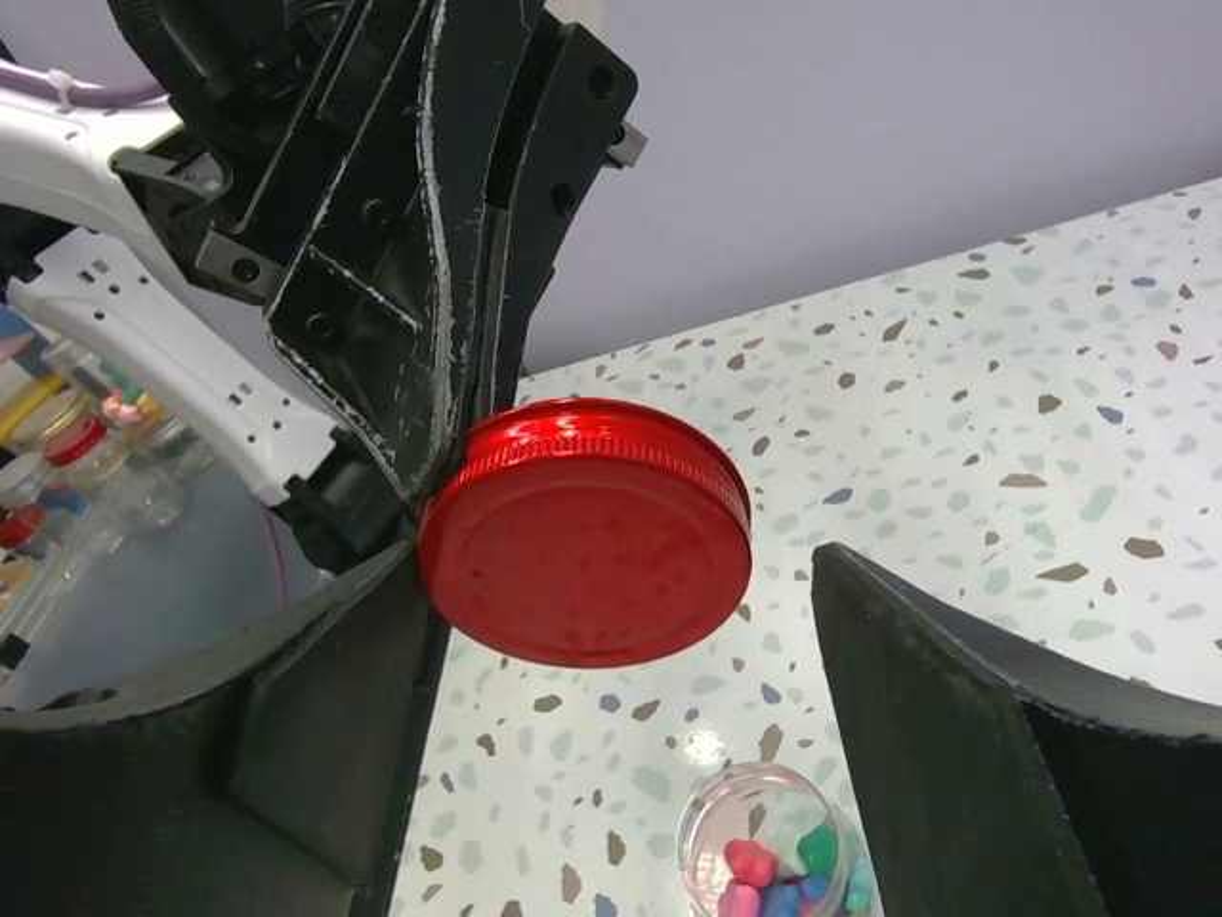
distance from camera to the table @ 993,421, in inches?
20.7 in
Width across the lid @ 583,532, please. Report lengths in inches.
2.3 in
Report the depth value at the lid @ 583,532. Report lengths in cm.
13.2 cm
